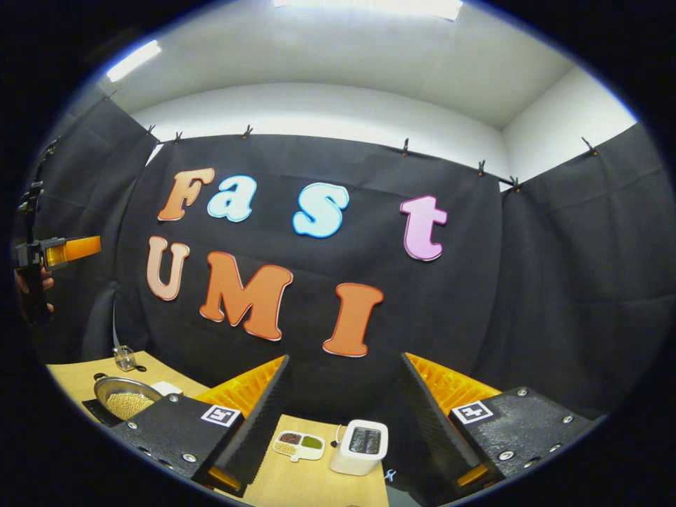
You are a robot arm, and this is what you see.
Which is closer: point x=167, y=156, point x=359, y=238?
point x=359, y=238
Is the distance from the camera to point x=416, y=123 smaller than the distance from the camera to point x=255, y=247? (Y/N)
N
How much distance separates the camera from point x=353, y=272 in cm?
76 centimetres
Next, the distance between point x=359, y=238 and point x=255, y=247. Give it in cm.
37 centimetres
